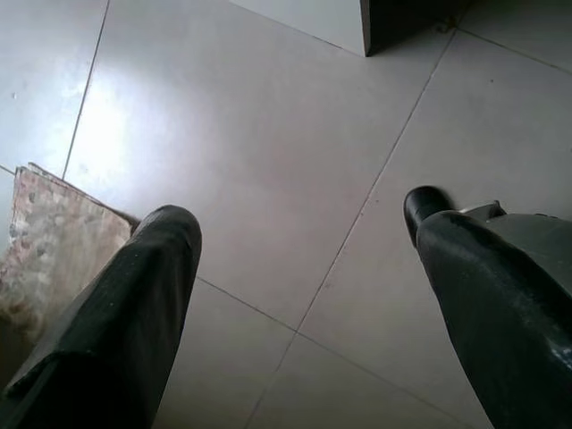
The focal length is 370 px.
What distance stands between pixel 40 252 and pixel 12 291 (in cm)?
14.5

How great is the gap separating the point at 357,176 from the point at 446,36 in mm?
253

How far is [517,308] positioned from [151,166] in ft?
2.329

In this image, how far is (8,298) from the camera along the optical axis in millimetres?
836

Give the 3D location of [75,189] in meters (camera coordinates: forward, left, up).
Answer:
(0.737, 0.440, 0.048)

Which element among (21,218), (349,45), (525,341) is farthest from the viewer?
(21,218)

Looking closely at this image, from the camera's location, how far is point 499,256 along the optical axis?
70 millimetres

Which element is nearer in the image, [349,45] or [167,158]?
[349,45]

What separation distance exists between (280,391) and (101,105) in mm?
671

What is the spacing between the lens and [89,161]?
2.376 ft

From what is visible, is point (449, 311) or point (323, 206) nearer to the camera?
point (449, 311)

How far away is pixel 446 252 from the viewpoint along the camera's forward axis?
0.285 ft

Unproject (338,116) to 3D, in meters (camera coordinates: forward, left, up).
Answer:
(0.607, -0.082, 0.161)

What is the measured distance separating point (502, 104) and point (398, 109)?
15.6 centimetres

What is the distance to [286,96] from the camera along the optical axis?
61.8 centimetres

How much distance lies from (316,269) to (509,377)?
0.598 meters

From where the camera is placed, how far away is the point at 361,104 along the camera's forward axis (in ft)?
1.954

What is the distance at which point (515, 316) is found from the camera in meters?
0.063

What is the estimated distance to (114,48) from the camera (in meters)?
0.673

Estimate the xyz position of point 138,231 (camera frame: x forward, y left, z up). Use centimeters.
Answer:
(8.5, 3.6, -0.5)

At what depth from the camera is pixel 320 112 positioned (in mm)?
611

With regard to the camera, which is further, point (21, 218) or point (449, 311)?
point (21, 218)

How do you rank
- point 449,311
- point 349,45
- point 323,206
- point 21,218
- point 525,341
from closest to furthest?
point 525,341, point 449,311, point 349,45, point 323,206, point 21,218
